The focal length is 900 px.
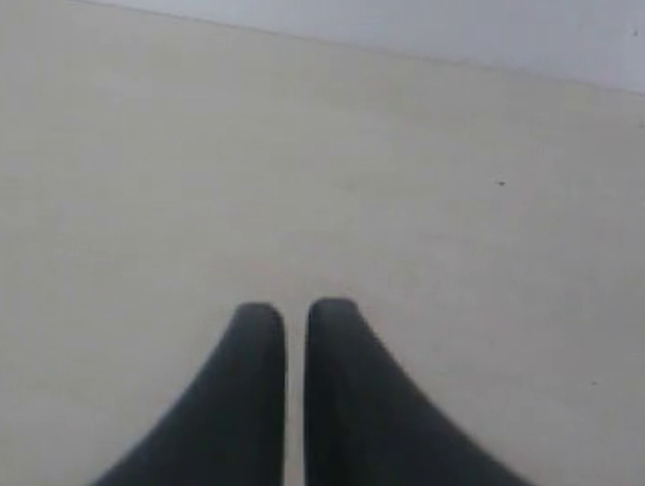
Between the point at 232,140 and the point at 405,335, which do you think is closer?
the point at 405,335

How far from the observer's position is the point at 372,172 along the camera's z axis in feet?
1.763

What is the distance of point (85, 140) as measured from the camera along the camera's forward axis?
529 mm

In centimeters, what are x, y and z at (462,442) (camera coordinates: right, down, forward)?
(1.2, 1.8, 8.4)

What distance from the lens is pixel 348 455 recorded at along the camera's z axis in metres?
0.080

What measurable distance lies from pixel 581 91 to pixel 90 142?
1.176 feet

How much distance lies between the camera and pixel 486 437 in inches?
14.79

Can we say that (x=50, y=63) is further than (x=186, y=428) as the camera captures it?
Yes

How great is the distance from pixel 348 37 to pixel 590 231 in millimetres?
261

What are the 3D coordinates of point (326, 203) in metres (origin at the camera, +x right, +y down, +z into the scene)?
(0.002, -0.022, 0.504)

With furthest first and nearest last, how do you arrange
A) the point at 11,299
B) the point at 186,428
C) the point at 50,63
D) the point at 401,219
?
the point at 50,63, the point at 401,219, the point at 11,299, the point at 186,428

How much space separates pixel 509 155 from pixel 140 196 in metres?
0.234

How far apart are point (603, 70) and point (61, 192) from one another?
398 mm

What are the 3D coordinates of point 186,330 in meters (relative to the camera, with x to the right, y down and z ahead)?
(-0.061, 0.039, 0.406)

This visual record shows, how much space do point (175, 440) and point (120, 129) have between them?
1.585 feet

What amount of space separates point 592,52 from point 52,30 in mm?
393

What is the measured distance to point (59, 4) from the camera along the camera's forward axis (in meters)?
0.692

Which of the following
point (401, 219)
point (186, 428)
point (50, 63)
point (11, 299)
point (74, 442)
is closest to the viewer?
point (186, 428)

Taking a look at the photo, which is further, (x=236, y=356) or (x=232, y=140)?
(x=232, y=140)

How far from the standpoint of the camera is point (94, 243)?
44.8cm

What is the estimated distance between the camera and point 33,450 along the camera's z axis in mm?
343

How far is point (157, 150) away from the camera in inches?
20.80

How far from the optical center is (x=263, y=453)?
0.080 meters
